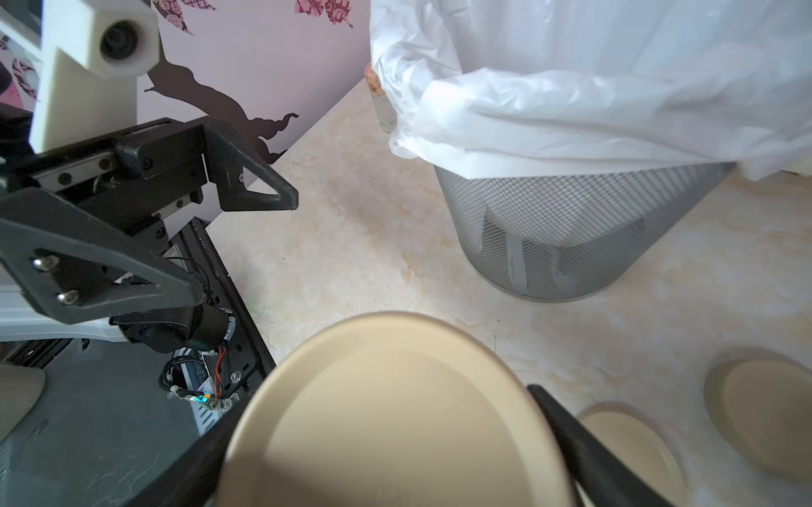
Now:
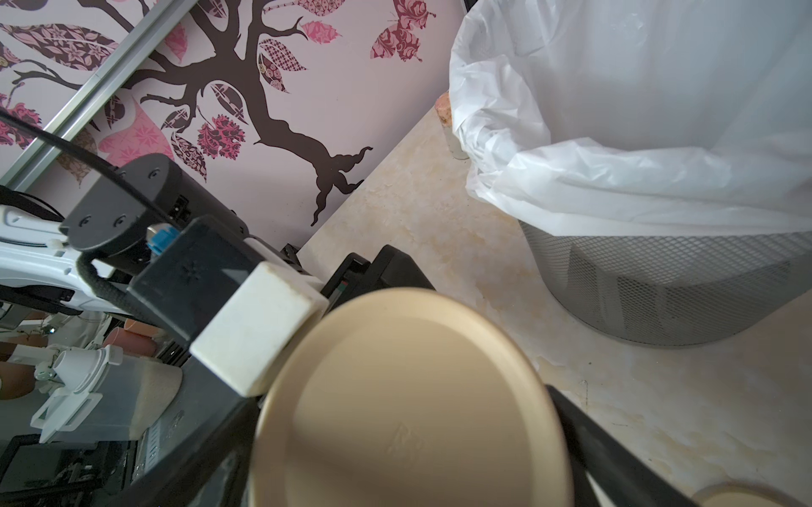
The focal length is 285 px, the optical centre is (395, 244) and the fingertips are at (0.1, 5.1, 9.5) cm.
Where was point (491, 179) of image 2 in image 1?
[410, 120]
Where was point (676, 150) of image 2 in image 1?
[571, 72]
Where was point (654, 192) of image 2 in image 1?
[552, 117]
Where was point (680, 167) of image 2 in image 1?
[574, 88]
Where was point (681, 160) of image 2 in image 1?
[575, 81]
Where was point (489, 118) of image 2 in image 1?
[407, 51]
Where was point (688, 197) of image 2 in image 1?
[580, 123]
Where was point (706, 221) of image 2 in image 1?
[593, 155]
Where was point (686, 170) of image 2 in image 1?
[579, 91]
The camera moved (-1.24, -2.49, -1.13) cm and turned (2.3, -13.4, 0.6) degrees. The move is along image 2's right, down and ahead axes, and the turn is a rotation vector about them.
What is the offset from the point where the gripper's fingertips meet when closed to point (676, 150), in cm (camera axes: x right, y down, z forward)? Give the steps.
Same point in image 1: (571, 72)
Lens distortion: small
Corrected for the turn = (571, 72) rotated by (-2.3, 13.4, -0.6) degrees = (672, 52)
Shift in y = 52 - 150 = -98 px
Pixels from centre = 52 - 244 = -192 px
Depth = (focal length * move down - pixels from centre * move ahead) / shift = (285 * (-2.49) - (-192) * (-1.13)) / (-98) = (-709.65 - 216.96) / (-98) = -926.61 / (-98) = 9.5 cm
Right of the camera: about 9.4 cm
Down from the camera: about -2.9 cm
From the fingertips = (right, down, depth) - fingertips = (9.4, -2.9, 9.5) - (0.1, 5.1, 9.5) = (9.3, -8.0, 0.0) cm
Between the fingers? no
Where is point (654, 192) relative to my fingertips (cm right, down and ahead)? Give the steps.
Same point in image 1: (552, 117)
Lens distortion: small
Corrected for the turn = (552, 117) rotated by (-2.3, 13.4, -0.6) degrees = (648, 107)
Shift in y = 107 - 192 = -85 px
Pixels from centre = 107 - 244 = -137 px
Depth = (focal length * move down - pixels from centre * move ahead) / shift = (285 * (-2.49) - (-137) * (-1.13)) / (-85) = (-709.65 - 154.81) / (-85) = -864.46 / (-85) = 10.2 cm
Right of the camera: about 9.3 cm
Down from the camera: about -1.7 cm
From the fingertips = (right, down, depth) - fingertips = (9.3, -1.7, 10.2) - (0.1, 5.1, 9.5) = (9.2, -6.8, 0.7) cm
Between the fingers? no
